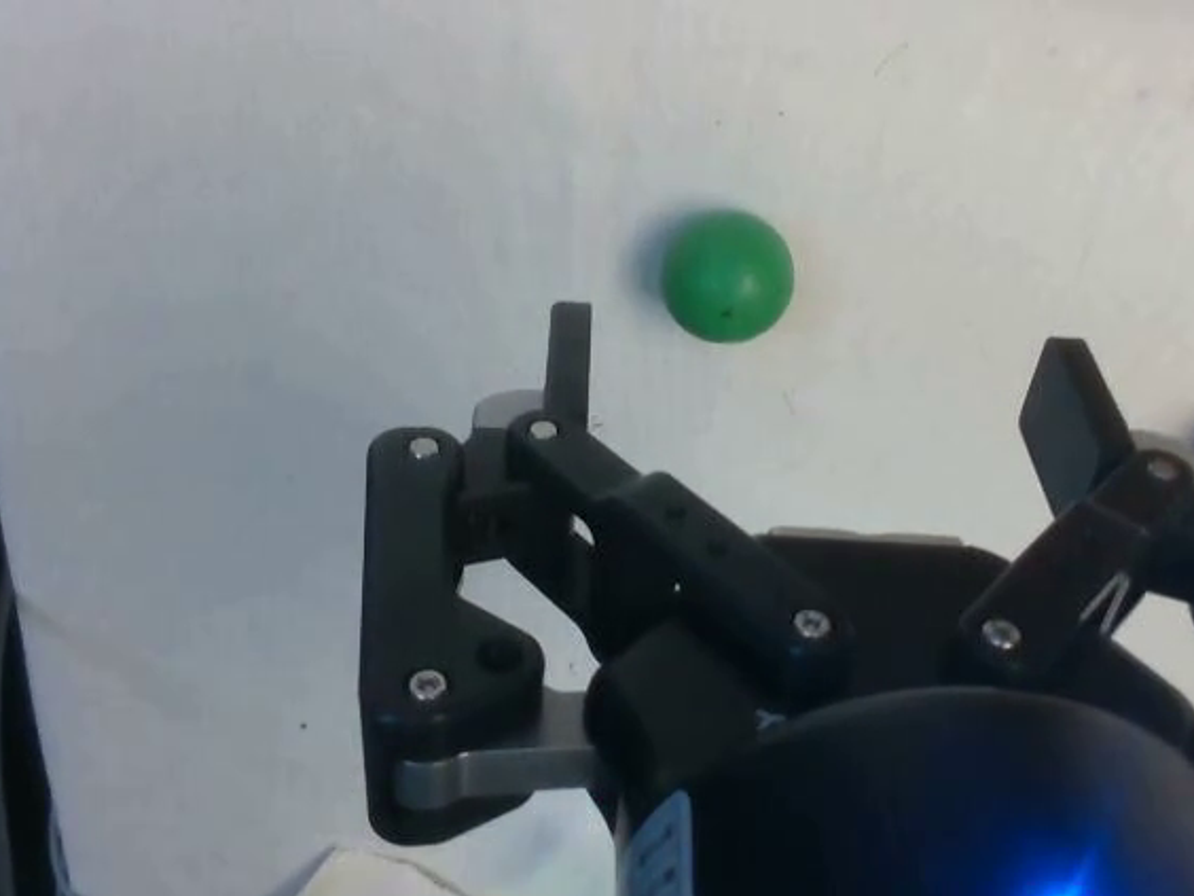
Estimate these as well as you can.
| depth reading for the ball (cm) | 41.0 |
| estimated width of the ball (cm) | 4.3 |
